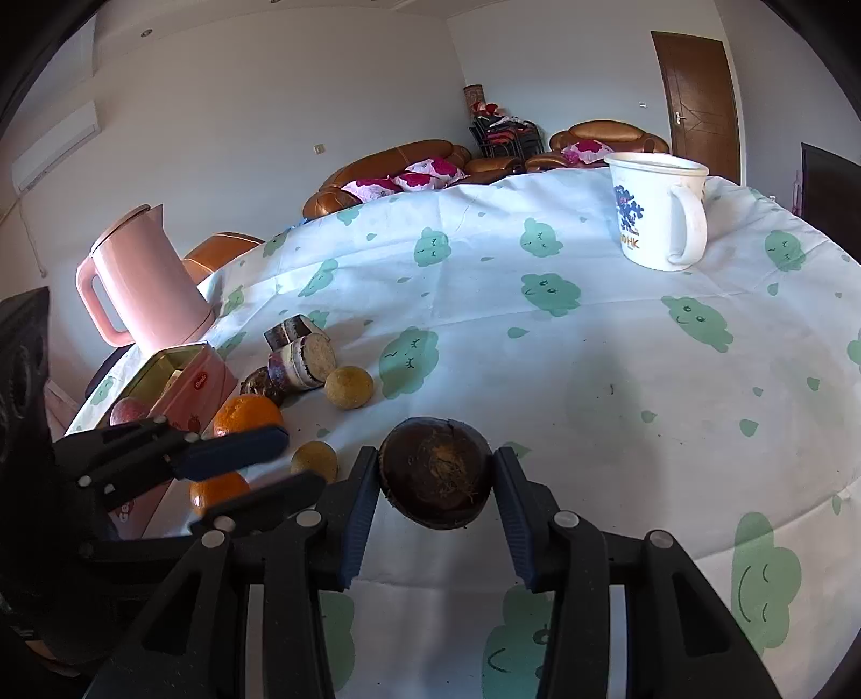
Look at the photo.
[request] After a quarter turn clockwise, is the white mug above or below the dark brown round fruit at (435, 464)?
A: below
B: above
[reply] A
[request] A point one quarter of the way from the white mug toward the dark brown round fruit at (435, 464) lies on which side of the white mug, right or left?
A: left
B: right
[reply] A
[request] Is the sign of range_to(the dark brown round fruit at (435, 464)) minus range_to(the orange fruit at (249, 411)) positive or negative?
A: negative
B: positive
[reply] A
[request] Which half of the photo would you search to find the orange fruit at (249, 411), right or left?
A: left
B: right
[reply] A
